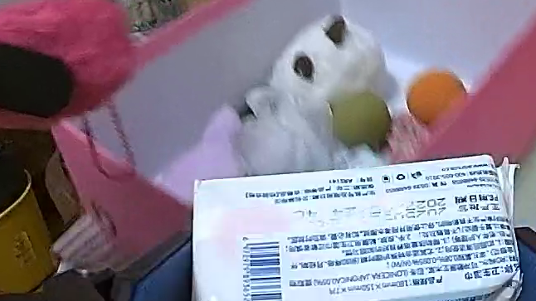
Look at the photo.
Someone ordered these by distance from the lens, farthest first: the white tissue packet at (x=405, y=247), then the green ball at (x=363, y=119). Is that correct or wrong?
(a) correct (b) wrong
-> b
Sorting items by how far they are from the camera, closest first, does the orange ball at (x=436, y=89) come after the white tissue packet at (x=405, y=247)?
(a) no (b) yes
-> b
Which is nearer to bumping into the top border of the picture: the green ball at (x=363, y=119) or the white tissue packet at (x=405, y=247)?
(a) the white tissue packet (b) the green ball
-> b
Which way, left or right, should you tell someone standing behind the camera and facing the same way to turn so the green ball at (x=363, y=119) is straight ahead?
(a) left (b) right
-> b
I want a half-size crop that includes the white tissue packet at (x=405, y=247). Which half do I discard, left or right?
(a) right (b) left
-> b
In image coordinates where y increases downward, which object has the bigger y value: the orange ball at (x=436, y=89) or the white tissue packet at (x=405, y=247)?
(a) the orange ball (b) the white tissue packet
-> b
